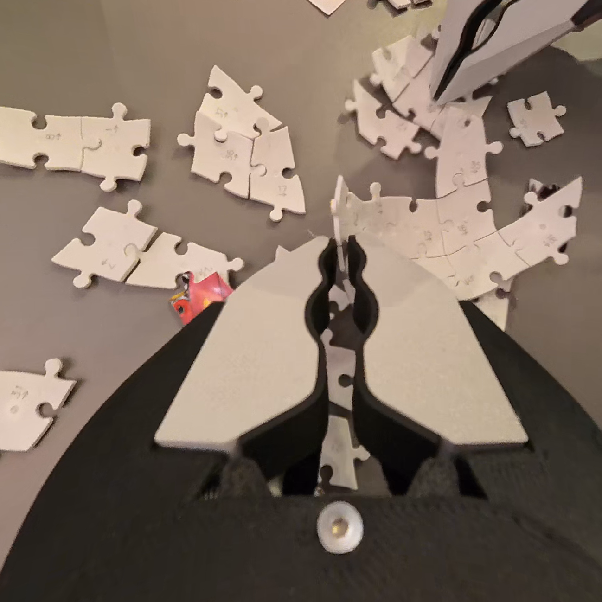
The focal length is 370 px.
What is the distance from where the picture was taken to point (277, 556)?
5.0 centimetres

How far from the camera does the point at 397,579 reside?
4.7 centimetres

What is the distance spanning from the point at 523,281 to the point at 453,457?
0.497ft

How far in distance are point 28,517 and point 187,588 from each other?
29mm

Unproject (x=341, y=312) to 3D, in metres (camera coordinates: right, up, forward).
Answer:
(0.020, -0.004, 0.169)

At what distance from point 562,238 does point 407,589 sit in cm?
18.8

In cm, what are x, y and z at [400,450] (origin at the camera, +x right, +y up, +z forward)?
(1.9, -2.7, 7.0)

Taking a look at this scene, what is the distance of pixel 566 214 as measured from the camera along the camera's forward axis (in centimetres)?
18.0

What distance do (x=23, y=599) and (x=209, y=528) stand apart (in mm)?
23

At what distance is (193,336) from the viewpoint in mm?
88

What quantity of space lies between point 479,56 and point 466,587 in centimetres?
18.7

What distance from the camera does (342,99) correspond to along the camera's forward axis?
17.9cm

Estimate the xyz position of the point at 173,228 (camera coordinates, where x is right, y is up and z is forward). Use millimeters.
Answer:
(-53, 33, 166)

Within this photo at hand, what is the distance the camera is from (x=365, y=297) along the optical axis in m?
0.096

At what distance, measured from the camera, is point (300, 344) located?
0.274 ft

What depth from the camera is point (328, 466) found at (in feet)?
0.535

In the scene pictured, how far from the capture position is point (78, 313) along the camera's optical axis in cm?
16.0
